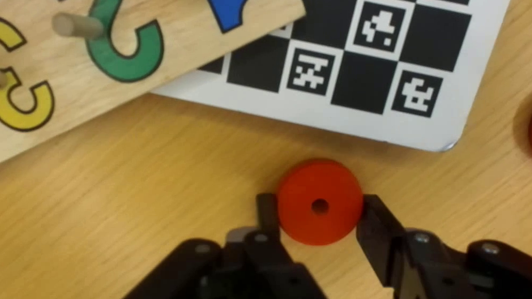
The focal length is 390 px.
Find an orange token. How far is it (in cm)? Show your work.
Position in the image: (320, 226)
Endpoints: (316, 158), (324, 245)
Size in pixels = √((324 − 316)² + (245 − 158)²) = 87 px
True size ≈ 3.7 cm
Depth = focal length × true size ÷ size in pixels = 390 × 3.7 ÷ 87 = 16.6 cm
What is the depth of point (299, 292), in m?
0.092
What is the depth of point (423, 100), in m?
0.144
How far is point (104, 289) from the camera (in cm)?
18.7
